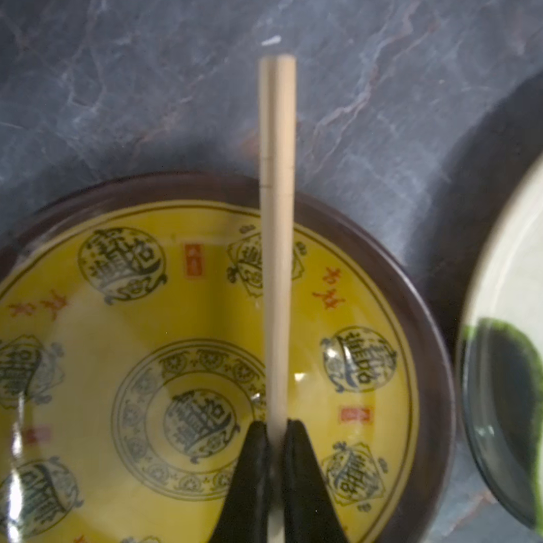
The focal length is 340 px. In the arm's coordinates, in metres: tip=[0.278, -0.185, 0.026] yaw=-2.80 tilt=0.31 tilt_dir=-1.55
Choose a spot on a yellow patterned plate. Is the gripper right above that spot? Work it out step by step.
Yellow patterned plate: at (85, 335)
Going straight down, the gripper lands at: (270, 400)
Error right in the picture: about -0.054 m
Error up in the picture: about 0.024 m
Picture right, in the arm's axes = (cos(yaw), sin(yaw)) = (cos(-2.80), sin(-2.80)) = (-0.942, -0.335)
Picture up, in the arm's axes = (-sin(yaw), cos(yaw)) = (0.335, -0.942)
Move = error right * picture right + error up * picture up = -0.054 * (-0.942, -0.335) + 0.024 * (0.335, -0.942) = (0.059, -0.005) m
Target = tip + move = (0.278, -0.185) + (0.059, -0.005) = (0.337, -0.190) m
Length of the move = sqrt(0.059^2 + (-0.005)^2) = 0.059 m
Lined up (within 0.02 m)? 0.059 >= 0.02, so no
